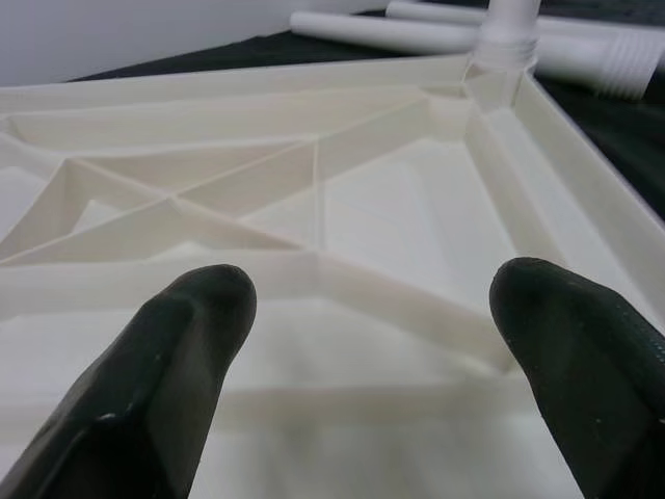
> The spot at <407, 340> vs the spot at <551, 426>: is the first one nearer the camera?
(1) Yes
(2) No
(2)
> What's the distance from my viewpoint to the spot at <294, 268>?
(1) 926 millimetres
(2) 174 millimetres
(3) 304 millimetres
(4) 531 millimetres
(2)
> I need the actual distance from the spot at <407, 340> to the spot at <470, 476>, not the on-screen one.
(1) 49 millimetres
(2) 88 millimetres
(1)
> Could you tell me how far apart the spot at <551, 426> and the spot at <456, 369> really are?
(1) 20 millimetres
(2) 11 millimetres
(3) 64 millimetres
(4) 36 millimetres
(3)
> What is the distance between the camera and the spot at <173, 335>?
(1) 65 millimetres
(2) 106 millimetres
(1)
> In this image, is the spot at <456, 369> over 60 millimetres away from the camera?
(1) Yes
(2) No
(1)
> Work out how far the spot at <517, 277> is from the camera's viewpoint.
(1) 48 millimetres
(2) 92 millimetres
(2)
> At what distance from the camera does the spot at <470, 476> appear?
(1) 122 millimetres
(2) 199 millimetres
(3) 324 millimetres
(1)
